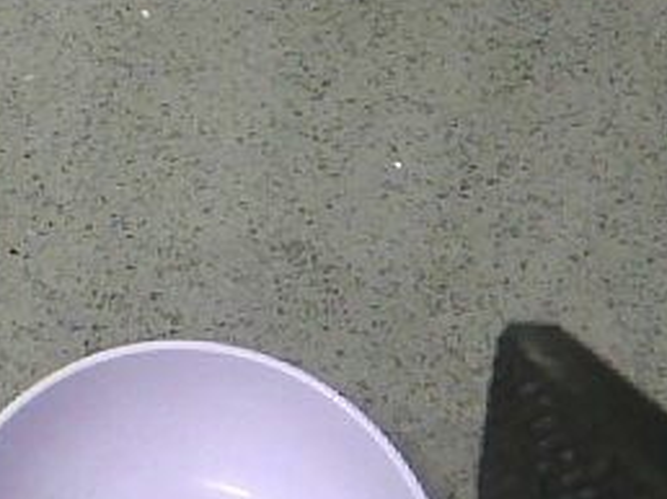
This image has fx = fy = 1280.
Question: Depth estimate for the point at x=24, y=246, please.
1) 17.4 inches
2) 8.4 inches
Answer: 1

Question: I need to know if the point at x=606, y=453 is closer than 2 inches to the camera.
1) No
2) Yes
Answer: 1

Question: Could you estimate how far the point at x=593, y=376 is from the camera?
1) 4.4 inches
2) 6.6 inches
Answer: 1

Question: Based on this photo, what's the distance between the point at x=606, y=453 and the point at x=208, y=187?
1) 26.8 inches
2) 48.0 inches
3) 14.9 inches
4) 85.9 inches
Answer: 3

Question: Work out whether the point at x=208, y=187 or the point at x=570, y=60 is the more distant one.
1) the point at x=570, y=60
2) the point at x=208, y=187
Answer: 1

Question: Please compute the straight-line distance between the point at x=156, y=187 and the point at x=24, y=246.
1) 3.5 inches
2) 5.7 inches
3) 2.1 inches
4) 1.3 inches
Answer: 3

